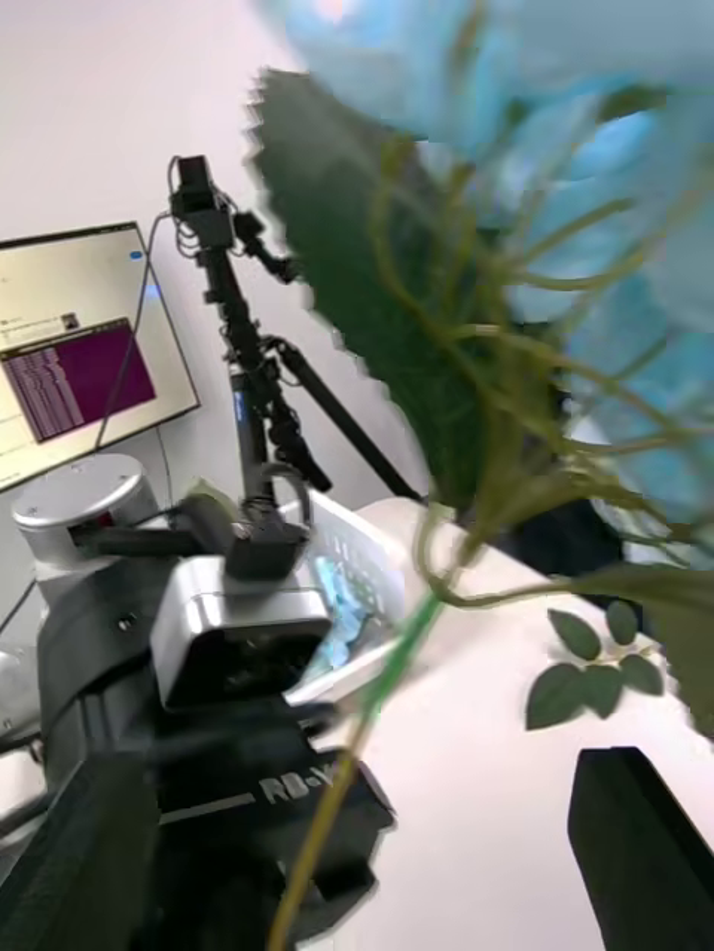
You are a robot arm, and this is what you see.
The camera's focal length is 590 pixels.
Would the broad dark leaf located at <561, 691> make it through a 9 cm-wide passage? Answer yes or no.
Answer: yes
